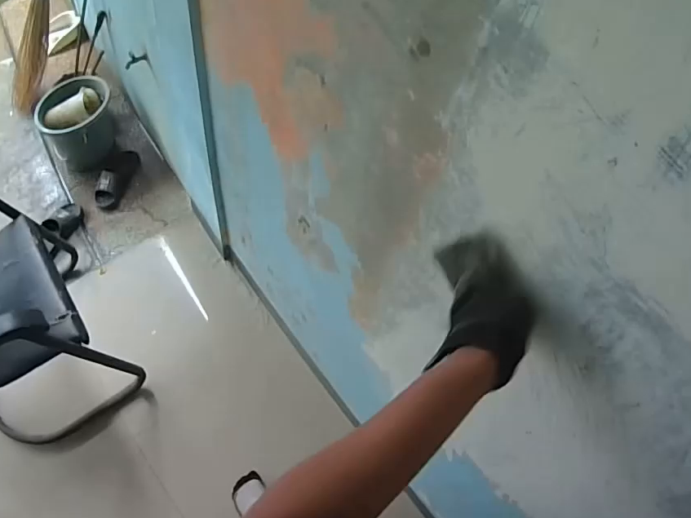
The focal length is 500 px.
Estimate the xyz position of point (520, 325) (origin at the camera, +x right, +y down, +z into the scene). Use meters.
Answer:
(0.156, 0.059, 0.428)

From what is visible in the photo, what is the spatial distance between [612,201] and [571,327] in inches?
6.38

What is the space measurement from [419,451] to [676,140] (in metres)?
0.317

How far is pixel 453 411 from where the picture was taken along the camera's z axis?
402mm

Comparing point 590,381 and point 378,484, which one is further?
point 590,381

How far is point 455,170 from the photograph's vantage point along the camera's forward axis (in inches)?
20.12

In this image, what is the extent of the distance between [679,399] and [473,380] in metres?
0.199

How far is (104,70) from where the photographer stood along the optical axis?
2066mm

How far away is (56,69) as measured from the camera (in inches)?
83.56

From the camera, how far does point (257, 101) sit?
87.8 cm

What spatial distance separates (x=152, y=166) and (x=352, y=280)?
4.249ft

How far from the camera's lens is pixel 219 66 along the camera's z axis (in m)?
0.952

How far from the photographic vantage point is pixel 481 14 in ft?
1.231

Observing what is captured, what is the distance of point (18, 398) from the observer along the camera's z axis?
1.350 m

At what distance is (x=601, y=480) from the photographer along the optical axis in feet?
1.727

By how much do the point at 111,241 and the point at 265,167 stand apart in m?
0.959

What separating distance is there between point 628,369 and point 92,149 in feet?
6.536

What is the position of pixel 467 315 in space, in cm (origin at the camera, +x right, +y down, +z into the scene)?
(11.0, 5.0, 44.5)

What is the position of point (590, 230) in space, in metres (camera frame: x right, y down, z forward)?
(0.208, -0.027, 0.391)
